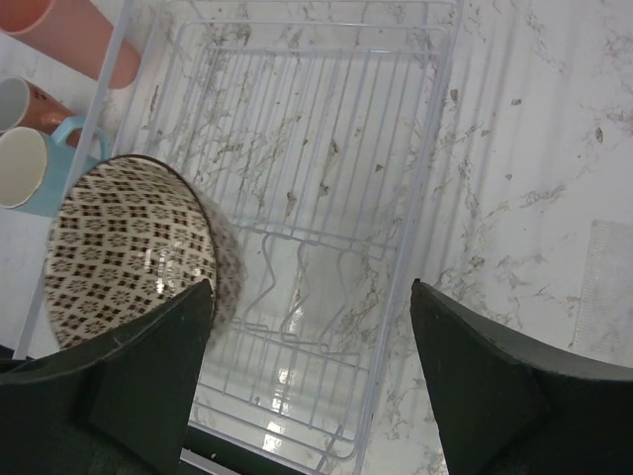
**Were the photo printed and hung upside down on a wall, which of the light blue cup at x=41, y=168 or the salmon pink cup at x=78, y=40 would be seen nearer the floor?**
the salmon pink cup

**Viewing this photo on a small screen that starts at the top and scrolls down, which of the salmon pink cup at x=78, y=40 or the light blue cup at x=41, y=168 comes into view last?**
the light blue cup

**Is it true that the salmon pink cup at x=78, y=40 is anywhere but the right half of the image?**
yes

